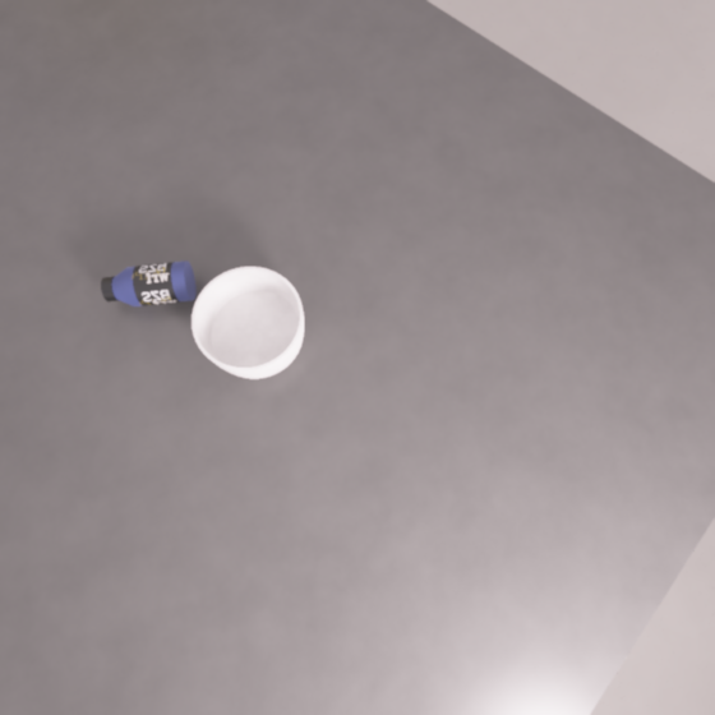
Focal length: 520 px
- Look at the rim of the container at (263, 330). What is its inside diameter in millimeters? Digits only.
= 121
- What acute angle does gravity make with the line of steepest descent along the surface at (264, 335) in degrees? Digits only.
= 90
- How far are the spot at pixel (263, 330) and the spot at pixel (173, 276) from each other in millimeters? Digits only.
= 124
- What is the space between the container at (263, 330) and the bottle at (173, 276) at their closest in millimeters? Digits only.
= 25
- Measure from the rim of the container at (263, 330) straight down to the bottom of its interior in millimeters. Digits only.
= 53
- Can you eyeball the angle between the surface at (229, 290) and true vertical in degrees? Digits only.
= 7
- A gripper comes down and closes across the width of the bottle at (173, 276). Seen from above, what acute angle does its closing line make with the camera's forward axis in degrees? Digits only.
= 7
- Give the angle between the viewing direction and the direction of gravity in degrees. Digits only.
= 16
